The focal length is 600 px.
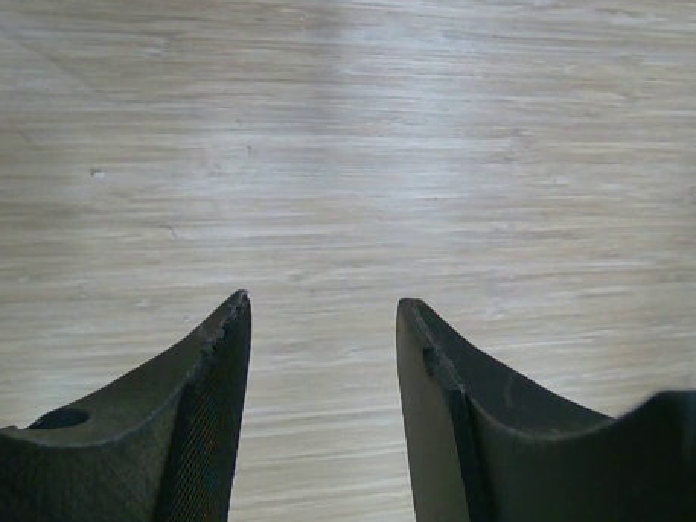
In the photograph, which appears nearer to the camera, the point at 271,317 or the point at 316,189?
the point at 316,189

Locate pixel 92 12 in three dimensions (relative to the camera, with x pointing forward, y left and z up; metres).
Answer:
(0.199, 0.087, 0.085)

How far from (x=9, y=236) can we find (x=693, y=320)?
353 mm

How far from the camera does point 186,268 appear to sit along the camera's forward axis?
256 mm

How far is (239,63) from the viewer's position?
0.218 m

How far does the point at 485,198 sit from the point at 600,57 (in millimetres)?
76

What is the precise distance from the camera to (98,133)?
8.64 inches

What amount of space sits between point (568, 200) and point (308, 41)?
14.4 centimetres

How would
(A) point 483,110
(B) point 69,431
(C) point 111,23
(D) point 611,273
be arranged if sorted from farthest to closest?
(D) point 611,273 > (A) point 483,110 > (C) point 111,23 > (B) point 69,431

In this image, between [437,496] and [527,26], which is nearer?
[437,496]

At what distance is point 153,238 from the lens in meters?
0.246

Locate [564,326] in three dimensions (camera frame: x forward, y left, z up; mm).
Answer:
(323, -116, -35)

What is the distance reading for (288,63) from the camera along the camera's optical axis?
0.222 metres

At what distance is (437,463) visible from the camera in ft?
0.311

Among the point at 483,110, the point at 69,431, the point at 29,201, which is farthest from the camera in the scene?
the point at 483,110

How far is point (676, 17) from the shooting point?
0.809 ft

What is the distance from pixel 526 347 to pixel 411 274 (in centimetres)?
8.8

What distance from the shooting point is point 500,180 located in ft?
0.880

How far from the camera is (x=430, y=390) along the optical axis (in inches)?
3.91

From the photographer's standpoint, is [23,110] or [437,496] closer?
[437,496]

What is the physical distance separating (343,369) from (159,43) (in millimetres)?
176

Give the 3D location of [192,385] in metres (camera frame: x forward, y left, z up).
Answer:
(0.091, 0.023, -0.019)

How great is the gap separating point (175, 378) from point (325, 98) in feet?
0.528
